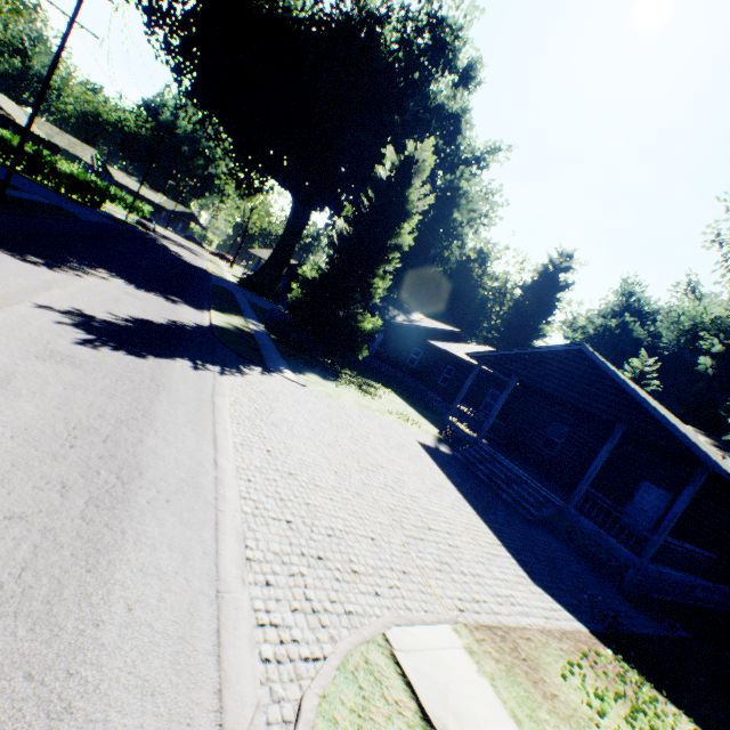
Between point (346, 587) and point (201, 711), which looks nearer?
point (201, 711)

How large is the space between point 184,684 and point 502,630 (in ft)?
16.8

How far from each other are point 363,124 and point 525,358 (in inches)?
1177

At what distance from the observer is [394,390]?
88.3ft

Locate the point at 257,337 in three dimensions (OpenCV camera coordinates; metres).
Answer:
(-5.43, -1.41, 18.38)

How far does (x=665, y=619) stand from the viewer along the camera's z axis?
34.6ft

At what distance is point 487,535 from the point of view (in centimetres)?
958

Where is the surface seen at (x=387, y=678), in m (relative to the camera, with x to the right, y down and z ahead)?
(0.24, 3.37, 3.93)

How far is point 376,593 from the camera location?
204 inches

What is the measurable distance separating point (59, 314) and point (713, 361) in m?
29.6

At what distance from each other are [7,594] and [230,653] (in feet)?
6.23

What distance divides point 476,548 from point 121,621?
7.36 meters

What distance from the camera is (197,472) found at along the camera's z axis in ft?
18.7

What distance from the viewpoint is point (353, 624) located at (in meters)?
4.44

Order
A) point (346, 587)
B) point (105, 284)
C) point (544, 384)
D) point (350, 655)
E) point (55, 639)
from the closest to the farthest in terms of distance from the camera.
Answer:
point (55, 639), point (350, 655), point (346, 587), point (105, 284), point (544, 384)

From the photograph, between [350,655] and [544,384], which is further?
[544,384]

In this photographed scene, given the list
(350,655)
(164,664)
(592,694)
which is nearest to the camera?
(164,664)

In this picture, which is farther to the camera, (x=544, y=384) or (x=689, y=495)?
(x=544, y=384)

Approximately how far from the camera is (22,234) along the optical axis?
13930 millimetres

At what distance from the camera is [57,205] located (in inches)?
1018

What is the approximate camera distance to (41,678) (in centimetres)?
260

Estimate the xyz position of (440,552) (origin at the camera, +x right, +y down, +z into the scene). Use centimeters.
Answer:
(154, 380, 740)

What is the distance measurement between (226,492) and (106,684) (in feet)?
9.52
